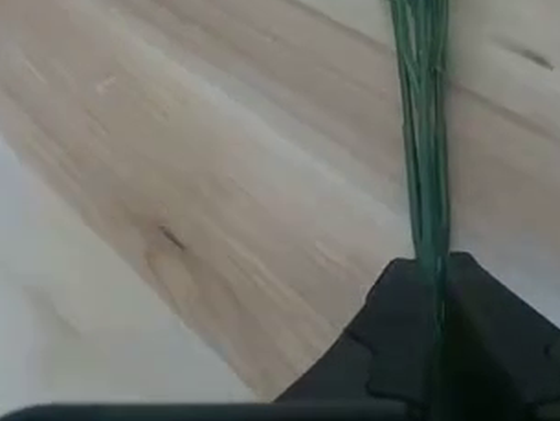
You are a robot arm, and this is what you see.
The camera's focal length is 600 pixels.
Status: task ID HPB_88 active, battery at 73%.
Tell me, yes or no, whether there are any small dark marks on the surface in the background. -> Yes, there are.
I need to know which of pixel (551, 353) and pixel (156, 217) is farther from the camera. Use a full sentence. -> Depth comparison of pixel (551, 353) and pixel (156, 217): the farther is pixel (156, 217).
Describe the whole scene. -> A bundle of thin green strands runs down the right side of the view to a black gripper at the bottom. Behind it is a pale wooden surface with diagonal grain in light and brownish tones.
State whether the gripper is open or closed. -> The gripper looks closed, with its jaws drawn in around the green strands.
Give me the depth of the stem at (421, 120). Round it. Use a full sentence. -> The estimated depth of the stem at (421, 120) from the camera is 0.11 metres.
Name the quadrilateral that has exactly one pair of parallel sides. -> A trapezoid (trapezium in British English)
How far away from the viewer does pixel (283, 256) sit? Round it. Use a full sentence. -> The camera's distance to pixel (283, 256) comes out to 0.11 metres.
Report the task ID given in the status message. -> HPB_88
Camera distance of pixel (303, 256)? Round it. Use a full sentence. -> The camera depth at pixel (303, 256) is 0.11 metres.
